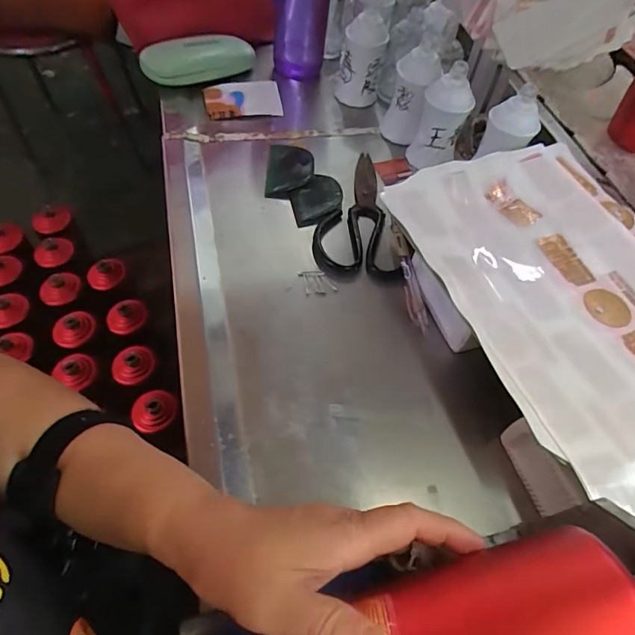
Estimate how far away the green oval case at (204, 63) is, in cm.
61.5
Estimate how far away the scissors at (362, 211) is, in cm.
51.0
